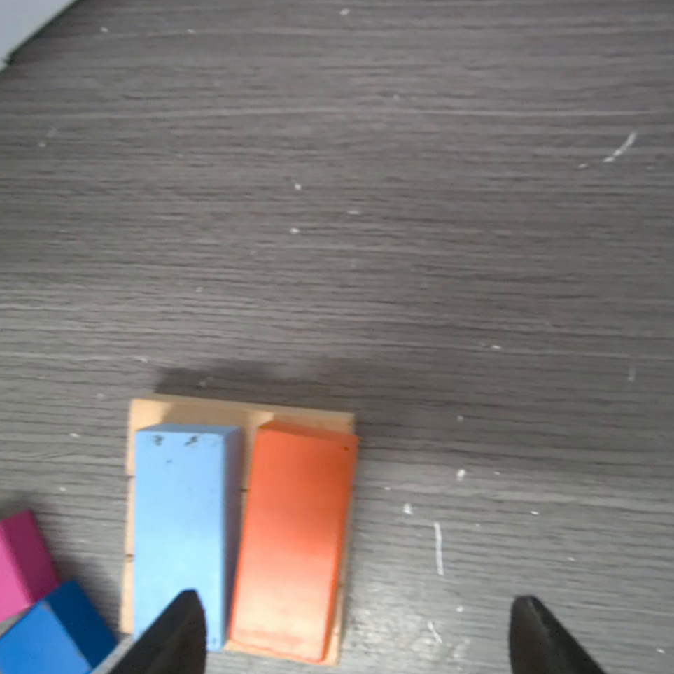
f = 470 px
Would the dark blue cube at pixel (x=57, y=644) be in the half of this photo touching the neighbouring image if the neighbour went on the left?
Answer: Yes.
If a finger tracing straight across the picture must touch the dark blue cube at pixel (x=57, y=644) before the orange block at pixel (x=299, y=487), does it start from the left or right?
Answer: Left.
